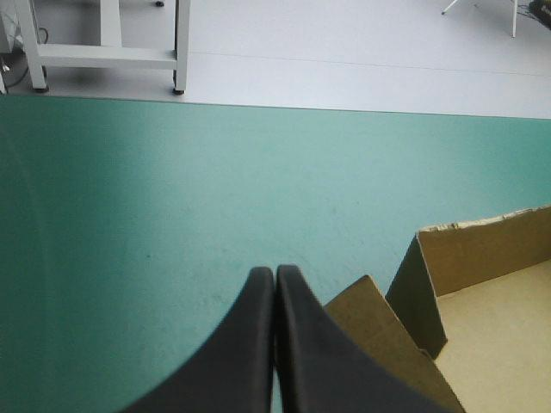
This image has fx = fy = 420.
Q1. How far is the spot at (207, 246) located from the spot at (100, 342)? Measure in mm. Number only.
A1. 121

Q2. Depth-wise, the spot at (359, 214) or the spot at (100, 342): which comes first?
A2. spot at (100, 342)

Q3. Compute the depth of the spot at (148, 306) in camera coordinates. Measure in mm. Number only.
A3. 342

